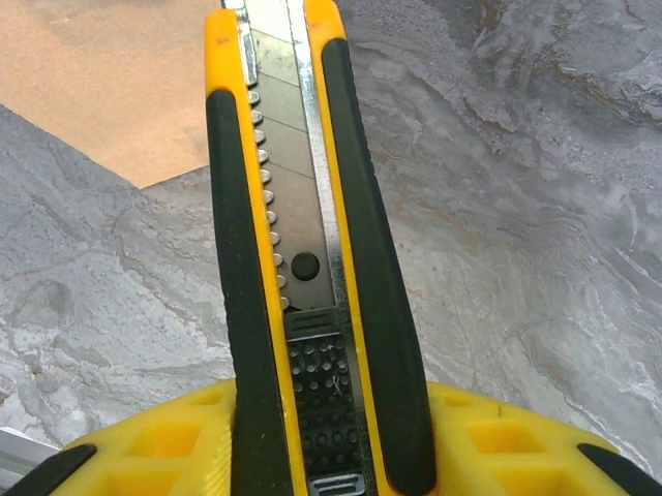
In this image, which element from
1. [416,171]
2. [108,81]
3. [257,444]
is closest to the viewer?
[257,444]

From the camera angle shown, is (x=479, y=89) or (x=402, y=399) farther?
(x=479, y=89)

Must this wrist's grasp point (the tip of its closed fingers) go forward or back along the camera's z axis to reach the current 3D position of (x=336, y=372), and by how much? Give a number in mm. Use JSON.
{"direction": "back", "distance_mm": 19}

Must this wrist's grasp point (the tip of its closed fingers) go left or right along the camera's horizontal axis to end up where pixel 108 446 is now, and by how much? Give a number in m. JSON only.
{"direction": "left", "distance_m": 0.038}

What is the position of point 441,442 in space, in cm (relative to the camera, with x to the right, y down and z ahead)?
(2.0, 3.5, 7.2)

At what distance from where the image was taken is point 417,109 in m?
0.267

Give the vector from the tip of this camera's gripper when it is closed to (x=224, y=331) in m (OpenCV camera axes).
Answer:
(-0.065, 0.014, 0.147)

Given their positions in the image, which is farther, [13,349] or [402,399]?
[13,349]

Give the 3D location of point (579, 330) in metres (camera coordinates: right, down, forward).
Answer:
(0.150, 0.050, 0.243)

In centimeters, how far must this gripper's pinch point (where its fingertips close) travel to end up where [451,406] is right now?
2.7

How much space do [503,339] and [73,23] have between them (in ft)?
0.827

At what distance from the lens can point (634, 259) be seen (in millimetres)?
251

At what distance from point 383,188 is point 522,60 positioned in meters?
0.135

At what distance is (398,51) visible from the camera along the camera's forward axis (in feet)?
0.902

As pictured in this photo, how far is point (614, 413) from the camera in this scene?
9.25 inches

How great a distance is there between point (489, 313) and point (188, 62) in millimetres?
209

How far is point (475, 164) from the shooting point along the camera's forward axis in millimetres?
261

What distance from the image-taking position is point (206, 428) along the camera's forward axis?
7.0 cm

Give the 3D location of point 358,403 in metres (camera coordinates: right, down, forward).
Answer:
(0.005, 0.028, 0.074)

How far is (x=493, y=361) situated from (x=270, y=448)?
0.203 metres

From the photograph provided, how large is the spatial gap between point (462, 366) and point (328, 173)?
0.197m

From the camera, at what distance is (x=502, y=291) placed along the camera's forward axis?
0.810ft

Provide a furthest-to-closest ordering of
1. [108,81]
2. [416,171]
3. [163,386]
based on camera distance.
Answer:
1. [416,171]
2. [163,386]
3. [108,81]

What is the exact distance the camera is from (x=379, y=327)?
0.072 metres

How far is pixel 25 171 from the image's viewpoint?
0.257 metres

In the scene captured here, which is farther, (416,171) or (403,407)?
(416,171)

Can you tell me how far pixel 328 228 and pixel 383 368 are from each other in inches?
1.09
